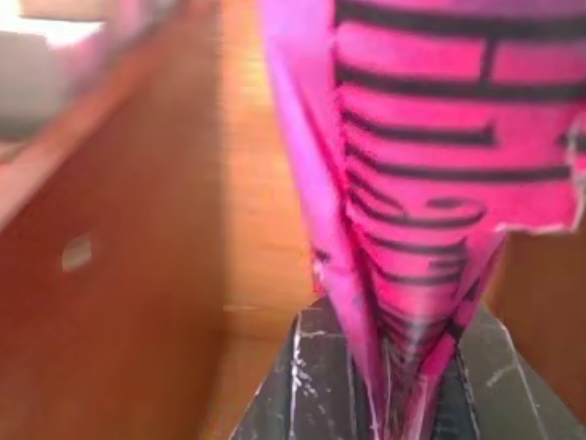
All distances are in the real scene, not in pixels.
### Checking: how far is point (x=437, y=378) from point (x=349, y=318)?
0.013 m

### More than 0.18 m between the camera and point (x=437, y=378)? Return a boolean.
false

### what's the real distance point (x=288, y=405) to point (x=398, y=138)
0.030 m

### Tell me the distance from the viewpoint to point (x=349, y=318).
0.069 m

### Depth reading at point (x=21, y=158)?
0.148 m

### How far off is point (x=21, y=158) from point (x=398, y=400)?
0.112 m

